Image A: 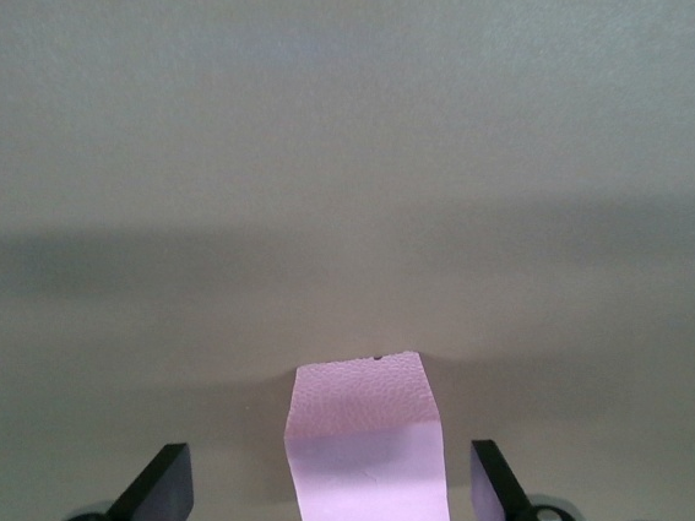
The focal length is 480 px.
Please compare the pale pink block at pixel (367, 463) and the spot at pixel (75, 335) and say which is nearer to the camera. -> The nearer one is the pale pink block at pixel (367, 463).
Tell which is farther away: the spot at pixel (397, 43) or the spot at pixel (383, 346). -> It would be the spot at pixel (383, 346).
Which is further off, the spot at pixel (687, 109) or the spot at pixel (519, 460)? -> It's the spot at pixel (519, 460).
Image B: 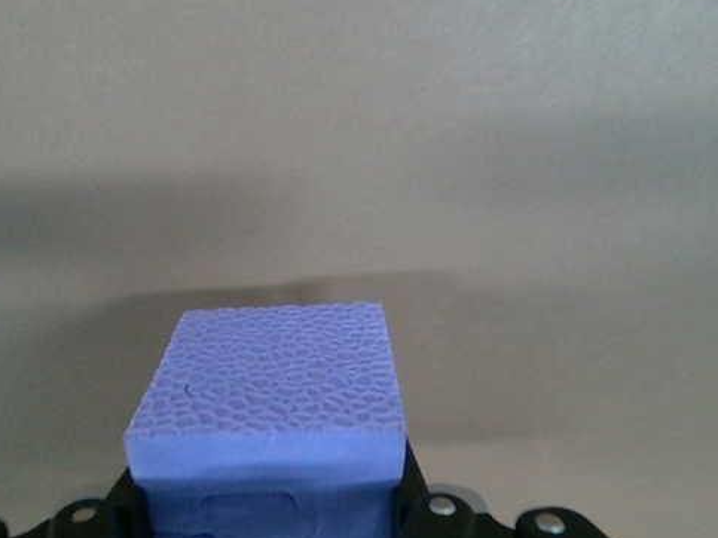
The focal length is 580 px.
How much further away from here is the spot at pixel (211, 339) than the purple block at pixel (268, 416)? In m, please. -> 0.031m, approximately.
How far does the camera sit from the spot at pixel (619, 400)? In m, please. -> Roughly 0.250m from the viewpoint.
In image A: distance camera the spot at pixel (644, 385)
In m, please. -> It's roughly 0.231m from the lens.
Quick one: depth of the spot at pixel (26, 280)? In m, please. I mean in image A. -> Close to 0.218m.
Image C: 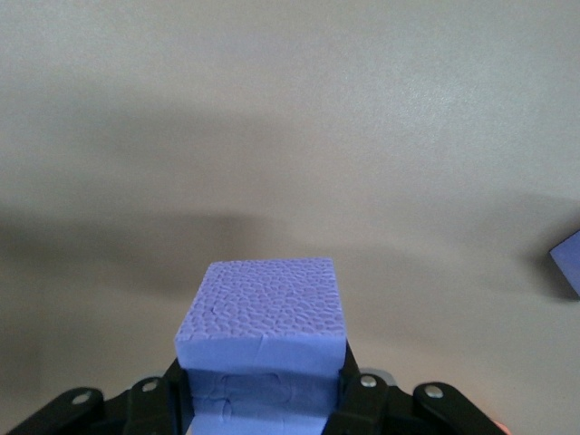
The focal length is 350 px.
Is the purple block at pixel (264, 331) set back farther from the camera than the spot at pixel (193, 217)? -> no
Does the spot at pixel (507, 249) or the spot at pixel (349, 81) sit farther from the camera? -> The spot at pixel (507, 249) lies farther out.
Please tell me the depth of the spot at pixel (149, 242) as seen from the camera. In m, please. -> It's about 0.268m away.
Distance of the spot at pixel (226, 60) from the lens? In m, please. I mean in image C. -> Roughly 0.230m.
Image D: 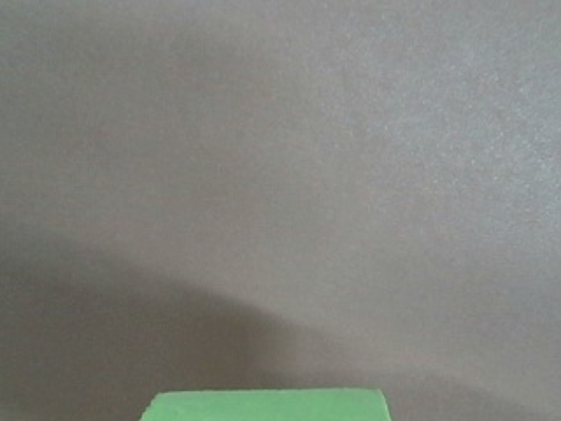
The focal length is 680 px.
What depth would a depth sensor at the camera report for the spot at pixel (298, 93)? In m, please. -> Looks like 0.212m.
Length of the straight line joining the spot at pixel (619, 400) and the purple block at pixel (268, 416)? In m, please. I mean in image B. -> The distance is about 0.182m.
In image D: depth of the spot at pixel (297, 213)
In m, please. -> 0.218m or so.
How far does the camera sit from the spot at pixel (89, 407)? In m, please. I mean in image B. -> About 0.238m.
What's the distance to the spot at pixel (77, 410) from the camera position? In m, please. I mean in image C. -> 0.098m, roughly.
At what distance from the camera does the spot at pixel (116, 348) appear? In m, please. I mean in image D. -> I'd say 0.225m.
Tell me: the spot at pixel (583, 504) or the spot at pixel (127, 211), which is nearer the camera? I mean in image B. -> Going with the spot at pixel (127, 211).
